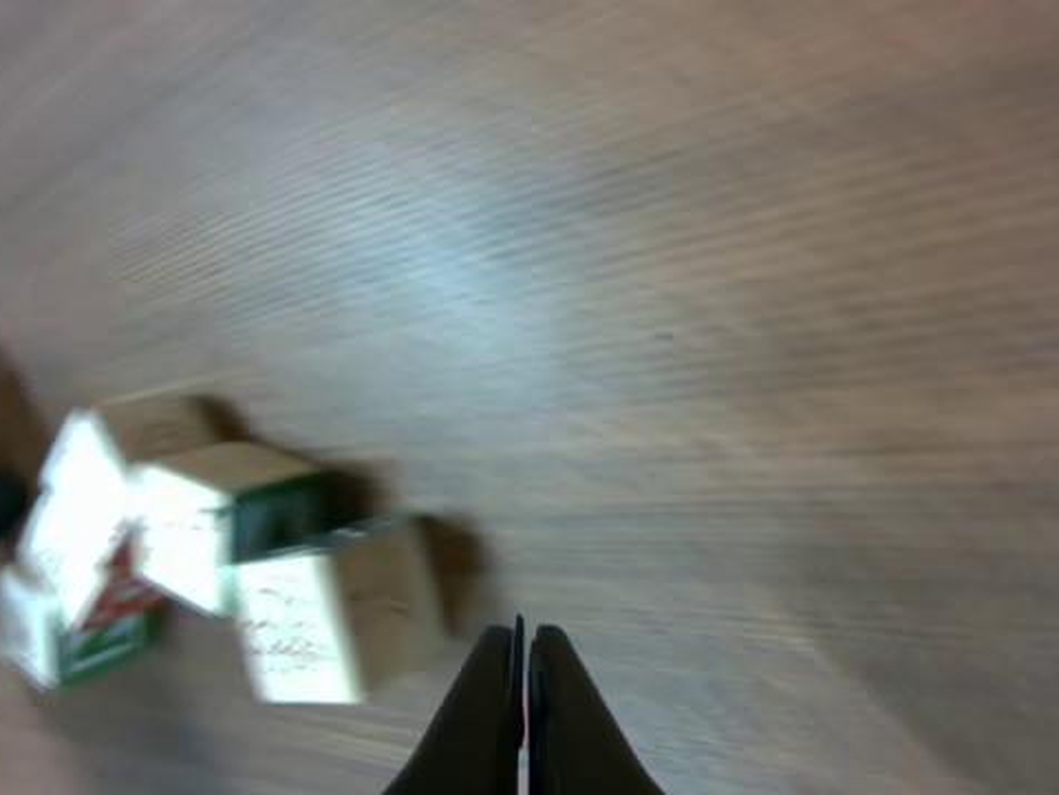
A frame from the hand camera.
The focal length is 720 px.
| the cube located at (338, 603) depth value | 137 mm |
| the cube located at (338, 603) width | 41 mm |
